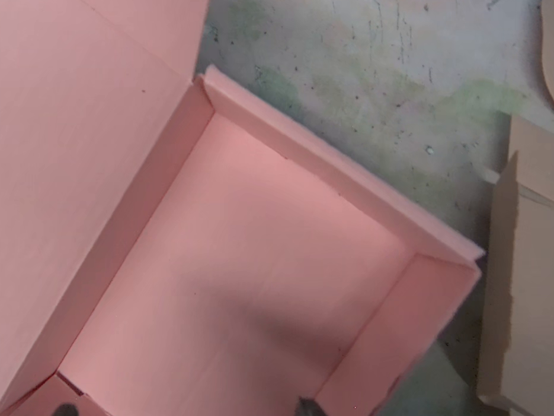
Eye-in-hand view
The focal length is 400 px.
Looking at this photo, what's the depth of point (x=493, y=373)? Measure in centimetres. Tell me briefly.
The range from the camera to point (x=493, y=373) is 19cm.
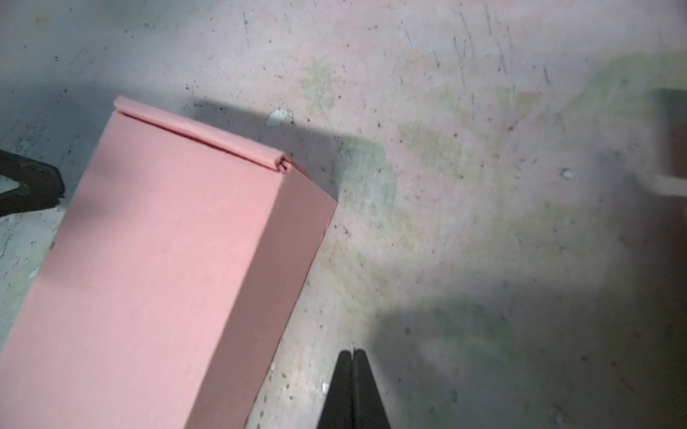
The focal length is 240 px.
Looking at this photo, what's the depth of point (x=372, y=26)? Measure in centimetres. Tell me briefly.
The range from the camera to point (x=372, y=26) is 14cm.
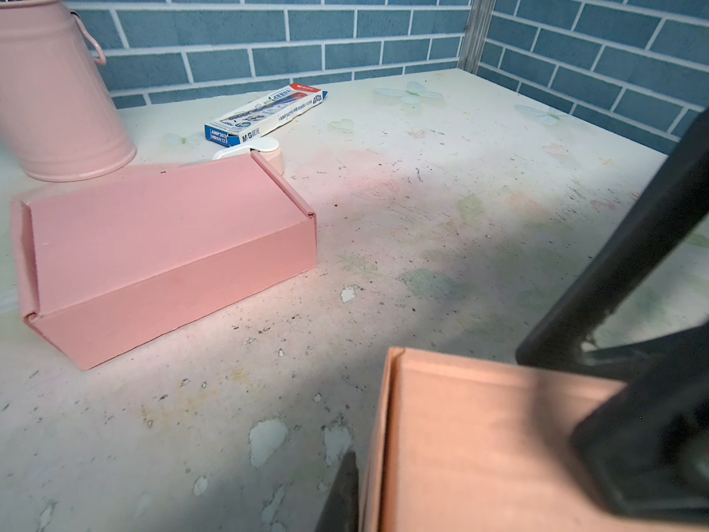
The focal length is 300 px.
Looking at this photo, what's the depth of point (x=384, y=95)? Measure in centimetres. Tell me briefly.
The range from the camera to point (x=384, y=95) is 53cm.
